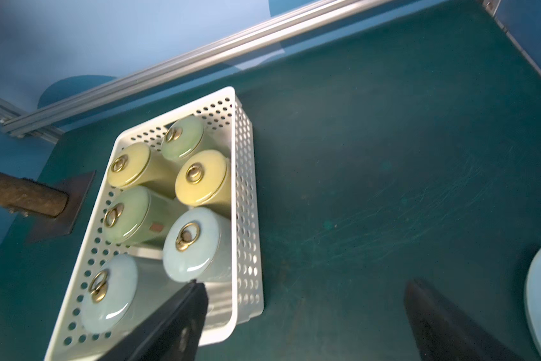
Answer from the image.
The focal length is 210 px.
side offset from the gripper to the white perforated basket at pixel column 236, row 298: 6.9 cm to the left
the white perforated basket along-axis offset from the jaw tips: 8.4 cm
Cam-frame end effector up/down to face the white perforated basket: Down
